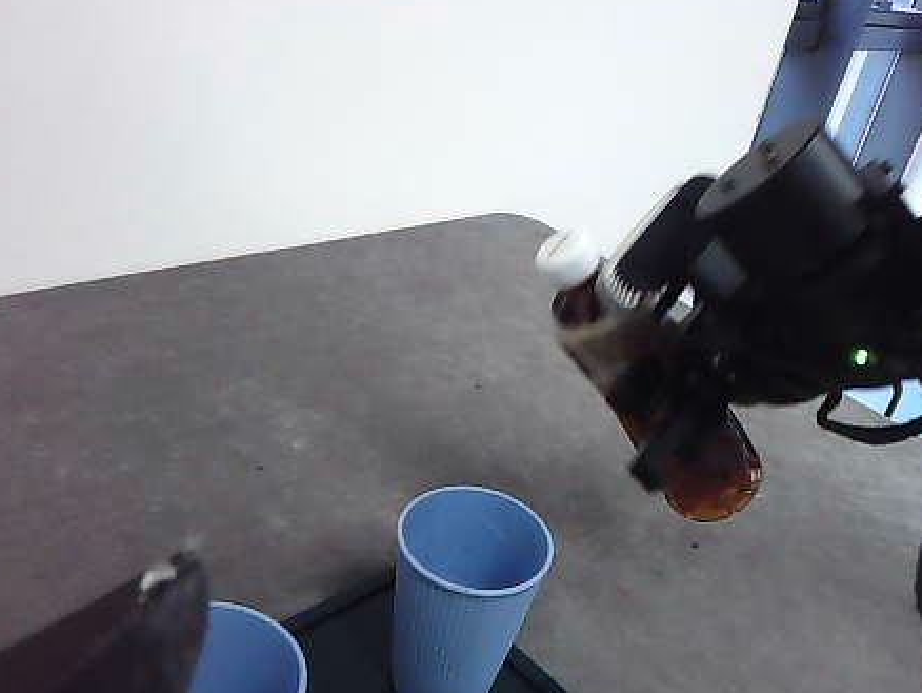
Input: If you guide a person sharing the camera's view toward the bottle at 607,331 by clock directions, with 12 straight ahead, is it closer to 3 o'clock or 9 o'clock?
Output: 3 o'clock.
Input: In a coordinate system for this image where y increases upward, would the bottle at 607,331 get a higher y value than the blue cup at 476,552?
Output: Yes.
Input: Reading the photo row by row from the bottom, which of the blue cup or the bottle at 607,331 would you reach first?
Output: The blue cup.
